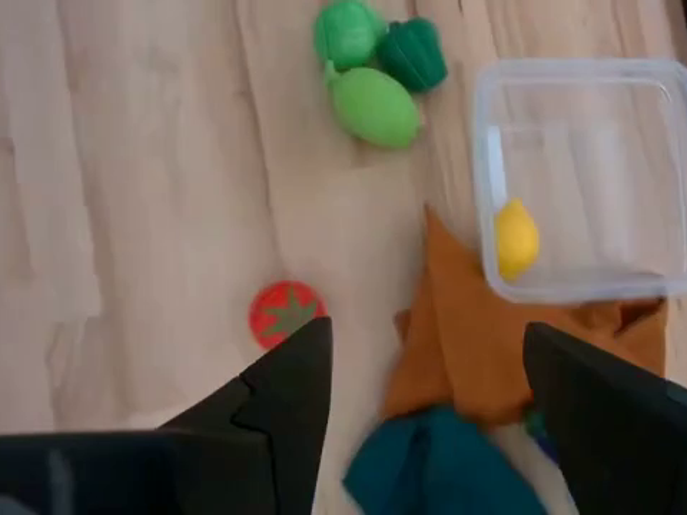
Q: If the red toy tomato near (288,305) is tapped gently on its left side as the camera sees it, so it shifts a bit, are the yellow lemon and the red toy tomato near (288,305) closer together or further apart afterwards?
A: Closer together.
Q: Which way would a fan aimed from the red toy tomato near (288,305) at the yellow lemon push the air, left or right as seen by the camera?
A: Right.
